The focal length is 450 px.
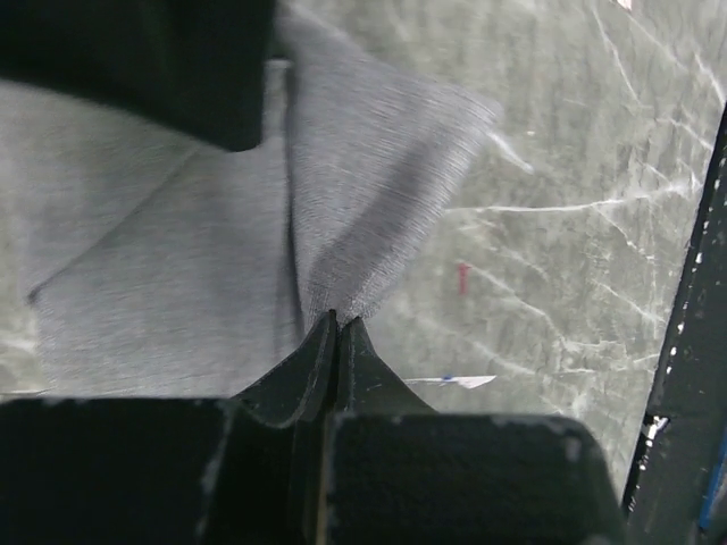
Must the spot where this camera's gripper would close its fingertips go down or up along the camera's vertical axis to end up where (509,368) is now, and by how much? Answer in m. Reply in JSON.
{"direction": "down", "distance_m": 0.027}

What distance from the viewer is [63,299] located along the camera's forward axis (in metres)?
0.15

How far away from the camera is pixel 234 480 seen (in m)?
0.04

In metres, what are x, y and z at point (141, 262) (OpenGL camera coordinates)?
(-0.075, 0.004, -0.151)

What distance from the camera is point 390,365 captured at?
7.62 inches

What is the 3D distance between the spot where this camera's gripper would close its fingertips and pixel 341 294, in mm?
14

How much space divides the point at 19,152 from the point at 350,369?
120 mm

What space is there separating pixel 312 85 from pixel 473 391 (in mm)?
150

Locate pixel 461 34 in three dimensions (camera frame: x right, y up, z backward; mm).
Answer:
(38, 93, -169)

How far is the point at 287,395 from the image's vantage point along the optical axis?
0.270 ft

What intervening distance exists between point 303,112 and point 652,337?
0.21 m

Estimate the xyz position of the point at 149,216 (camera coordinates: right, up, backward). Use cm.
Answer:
(-7.1, 2.0, -14.8)

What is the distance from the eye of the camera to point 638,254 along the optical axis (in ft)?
0.72

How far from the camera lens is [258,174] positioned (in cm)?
15.4

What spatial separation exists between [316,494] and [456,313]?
0.14 m

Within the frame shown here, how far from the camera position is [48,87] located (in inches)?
3.61

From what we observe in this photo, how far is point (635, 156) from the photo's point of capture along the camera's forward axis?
0.674 ft

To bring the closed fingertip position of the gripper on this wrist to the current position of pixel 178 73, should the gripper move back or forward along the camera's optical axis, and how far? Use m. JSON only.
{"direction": "back", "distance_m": 0.047}

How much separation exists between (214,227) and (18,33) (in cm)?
8.0

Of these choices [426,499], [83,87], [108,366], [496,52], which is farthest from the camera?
[496,52]

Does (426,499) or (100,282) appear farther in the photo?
(100,282)

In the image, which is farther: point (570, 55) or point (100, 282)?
point (570, 55)

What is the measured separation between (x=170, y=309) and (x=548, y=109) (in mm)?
171

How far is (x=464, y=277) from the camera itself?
0.19 m

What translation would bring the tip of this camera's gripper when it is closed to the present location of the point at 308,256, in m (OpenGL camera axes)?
(-0.013, 0.025, -0.011)

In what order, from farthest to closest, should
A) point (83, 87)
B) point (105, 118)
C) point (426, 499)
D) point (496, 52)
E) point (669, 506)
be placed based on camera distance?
point (669, 506) > point (496, 52) > point (105, 118) > point (83, 87) > point (426, 499)

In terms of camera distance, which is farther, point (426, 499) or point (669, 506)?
point (669, 506)
